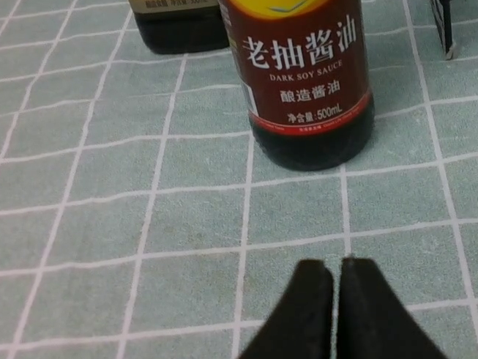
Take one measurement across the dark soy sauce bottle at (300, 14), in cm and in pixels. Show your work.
True span ≈ 5.9 cm
Edge pixels: (225, 23), (361, 8)
Apparent span = sqrt((361 - 225)^2 + (23 - 8)^2) = 137 px
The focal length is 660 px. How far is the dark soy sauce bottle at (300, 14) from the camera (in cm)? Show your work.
Depth = focal length * true span / apparent span = 660 * 5.9 / 137 = 28.4 cm
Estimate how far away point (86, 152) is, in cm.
36.3
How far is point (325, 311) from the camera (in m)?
0.094
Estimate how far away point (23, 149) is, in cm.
37.3
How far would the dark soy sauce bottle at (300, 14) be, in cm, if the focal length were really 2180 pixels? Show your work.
Depth = focal length * true span / apparent span = 2180 * 5.9 / 137 = 93.9 cm
